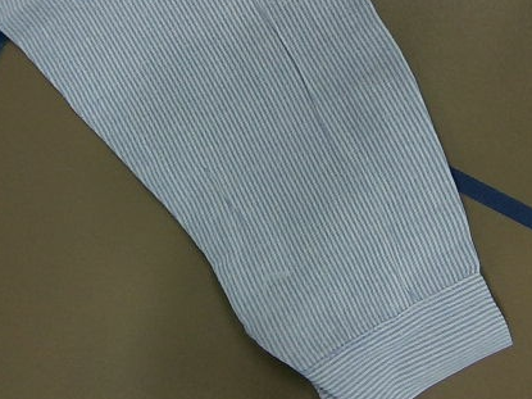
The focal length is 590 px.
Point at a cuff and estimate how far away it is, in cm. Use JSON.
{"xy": [451, 329], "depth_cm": 30.5}
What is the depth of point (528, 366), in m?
0.308
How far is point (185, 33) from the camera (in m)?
0.317
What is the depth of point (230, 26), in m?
0.315
